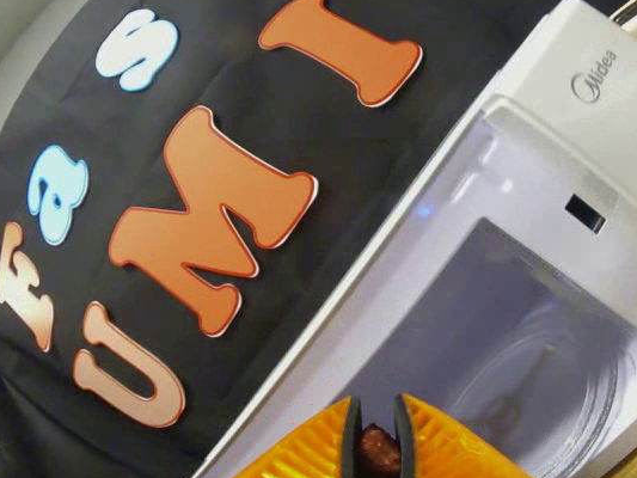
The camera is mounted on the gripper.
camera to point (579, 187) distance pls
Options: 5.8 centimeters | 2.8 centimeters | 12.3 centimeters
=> 12.3 centimeters
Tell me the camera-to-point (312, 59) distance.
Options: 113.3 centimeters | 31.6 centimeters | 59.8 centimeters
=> 59.8 centimeters
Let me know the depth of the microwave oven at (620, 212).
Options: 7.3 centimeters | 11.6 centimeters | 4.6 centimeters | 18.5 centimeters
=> 11.6 centimeters
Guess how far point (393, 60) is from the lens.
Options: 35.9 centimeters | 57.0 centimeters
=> 57.0 centimeters
